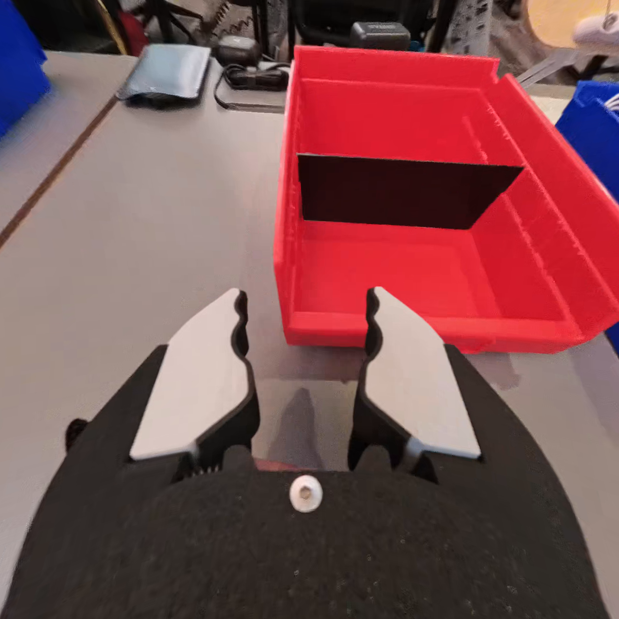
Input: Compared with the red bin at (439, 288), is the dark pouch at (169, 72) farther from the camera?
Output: yep
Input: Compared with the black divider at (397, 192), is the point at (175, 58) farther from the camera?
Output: yep
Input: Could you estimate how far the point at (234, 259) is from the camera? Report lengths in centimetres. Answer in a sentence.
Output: In camera coordinates, the point at (234, 259) has a depth of 26.3 cm.
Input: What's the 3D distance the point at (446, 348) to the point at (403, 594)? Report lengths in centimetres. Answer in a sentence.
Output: The real-world distance between the point at (446, 348) and the point at (403, 594) is approximately 6.6 cm.
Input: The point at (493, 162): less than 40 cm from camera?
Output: yep
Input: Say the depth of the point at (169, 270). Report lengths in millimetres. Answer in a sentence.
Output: The point at (169, 270) appears at a camera distance of 254 mm.
